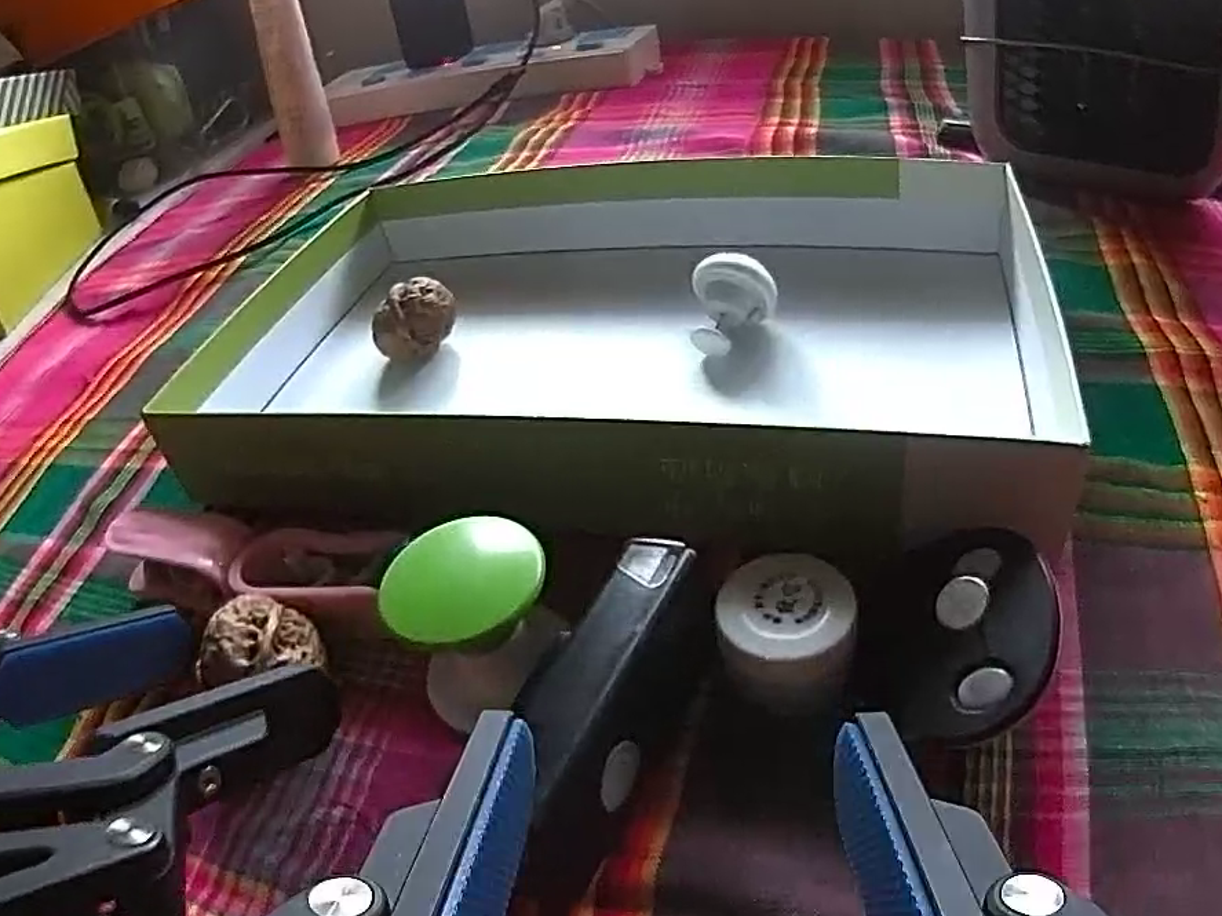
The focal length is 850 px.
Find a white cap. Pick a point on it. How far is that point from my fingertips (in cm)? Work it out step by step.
Where the fingertips would meet: at (682, 754), depth ≈ 12.9 cm
White cap: at (785, 615), depth ≈ 15.3 cm
Ahead = object depth - fingertip depth = 15.3 - 12.9 = 2.4 cm
Right of the fingertips ≈ 1.9 cm
Down from the fingertips ≈ -1.9 cm
Total distance = sqrt(ahead^2 + right^2 + down^2) = sqrt(2.4^2 + 1.9^2 + (-1.9)^2) = 3.6 cm
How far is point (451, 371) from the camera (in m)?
0.256
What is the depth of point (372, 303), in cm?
29.7
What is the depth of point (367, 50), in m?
0.623
